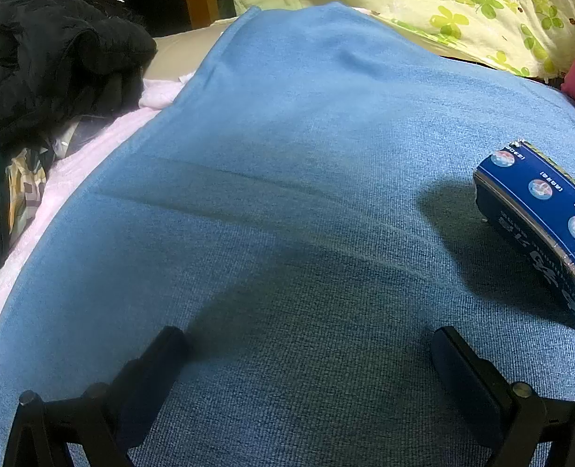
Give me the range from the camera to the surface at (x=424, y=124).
20.4 centimeters
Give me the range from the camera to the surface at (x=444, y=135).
19.0 centimeters
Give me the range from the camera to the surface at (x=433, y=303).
10.6 centimeters
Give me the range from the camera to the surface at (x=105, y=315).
11.7 centimeters
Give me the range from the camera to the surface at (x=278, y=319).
10.9 centimeters
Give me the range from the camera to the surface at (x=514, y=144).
9.5 centimeters
